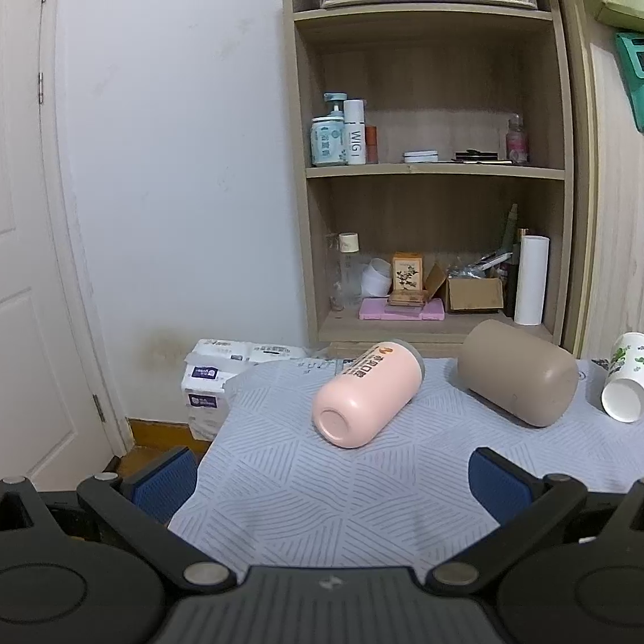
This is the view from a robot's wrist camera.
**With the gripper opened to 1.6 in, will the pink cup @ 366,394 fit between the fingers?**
no

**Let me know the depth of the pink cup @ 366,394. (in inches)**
13 in

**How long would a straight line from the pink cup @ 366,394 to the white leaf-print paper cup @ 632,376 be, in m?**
0.26 m

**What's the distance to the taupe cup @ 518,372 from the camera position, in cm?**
35 cm

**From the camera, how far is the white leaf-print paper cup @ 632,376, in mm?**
328 mm

